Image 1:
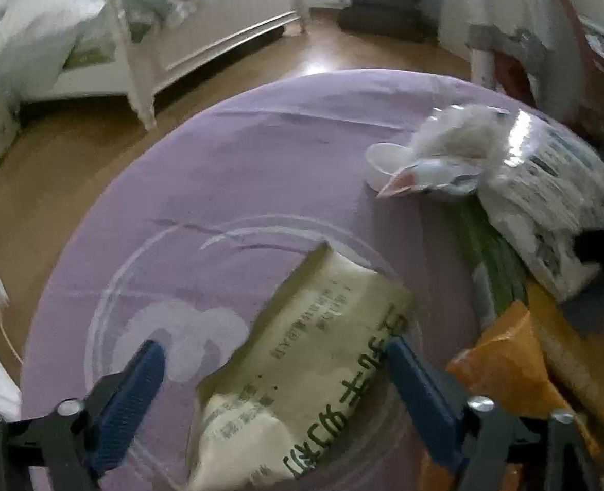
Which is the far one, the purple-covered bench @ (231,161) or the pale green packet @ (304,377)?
The purple-covered bench.

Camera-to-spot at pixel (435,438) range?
7.0 cm.

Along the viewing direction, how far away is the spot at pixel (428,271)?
15.0 cm.

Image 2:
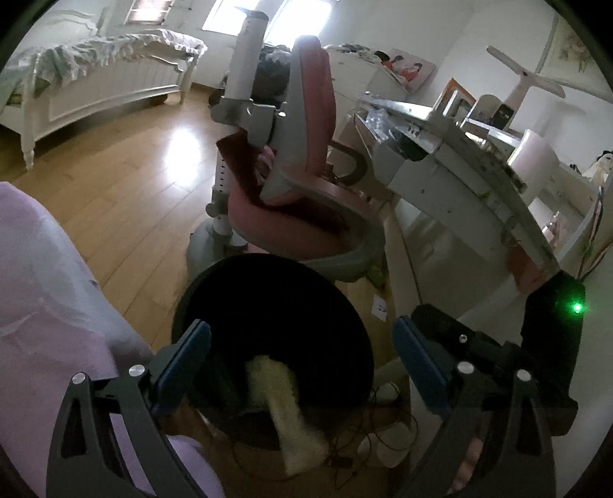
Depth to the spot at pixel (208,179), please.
122.2 cm.

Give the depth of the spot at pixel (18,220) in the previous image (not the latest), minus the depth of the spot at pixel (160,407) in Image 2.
95.5 cm.

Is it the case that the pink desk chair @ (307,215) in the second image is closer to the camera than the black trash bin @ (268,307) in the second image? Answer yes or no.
No.

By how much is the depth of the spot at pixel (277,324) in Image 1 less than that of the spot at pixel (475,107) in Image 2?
49.0 cm.

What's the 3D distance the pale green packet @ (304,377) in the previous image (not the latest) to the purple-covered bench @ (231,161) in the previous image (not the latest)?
14.6 cm.

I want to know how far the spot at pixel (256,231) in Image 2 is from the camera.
51.4 cm.

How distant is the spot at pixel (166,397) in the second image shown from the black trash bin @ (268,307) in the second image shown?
33.0 cm.

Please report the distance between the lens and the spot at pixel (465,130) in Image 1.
14.4 cm.

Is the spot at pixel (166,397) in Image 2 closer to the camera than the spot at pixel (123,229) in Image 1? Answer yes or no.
Yes.

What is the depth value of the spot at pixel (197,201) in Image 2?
106.3 cm.

